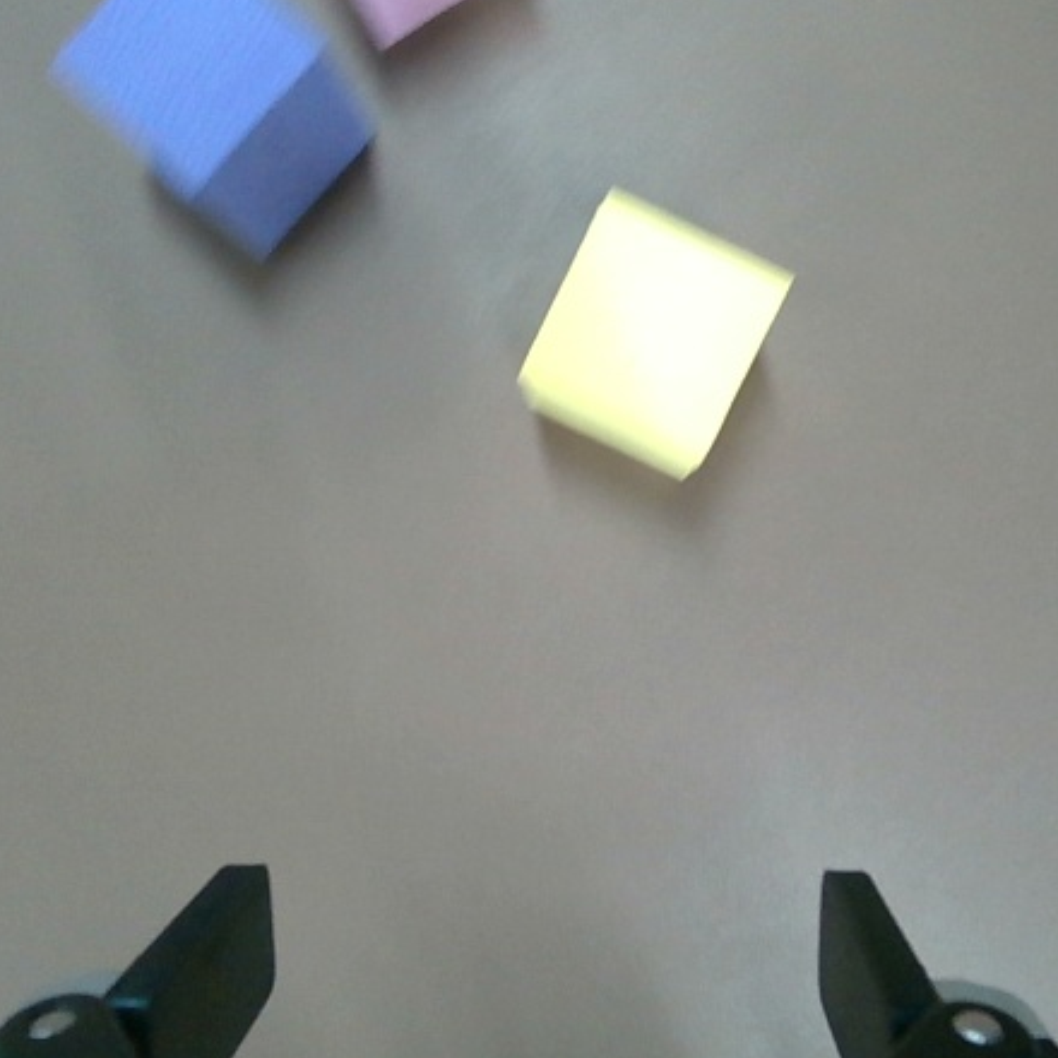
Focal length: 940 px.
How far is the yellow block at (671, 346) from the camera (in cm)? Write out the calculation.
Actual span ≈ 6.2 cm
Edges: (558, 291), (742, 380)
Apparent span = √((742 − 558)² + (380 − 291)²) = 204 px
Distance from the camera = focal length × actual span / apparent span = 940 × 6.2 / 204 = 28.6 cm
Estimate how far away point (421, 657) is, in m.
0.346
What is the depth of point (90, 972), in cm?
34.9
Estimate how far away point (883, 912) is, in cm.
13.5
